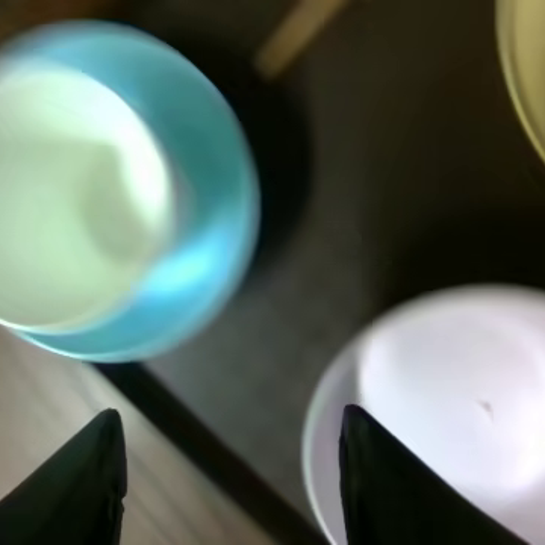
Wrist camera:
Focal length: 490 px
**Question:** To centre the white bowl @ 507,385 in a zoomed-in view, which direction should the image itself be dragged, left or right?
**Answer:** left

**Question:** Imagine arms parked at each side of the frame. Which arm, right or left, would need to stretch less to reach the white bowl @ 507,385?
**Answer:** right

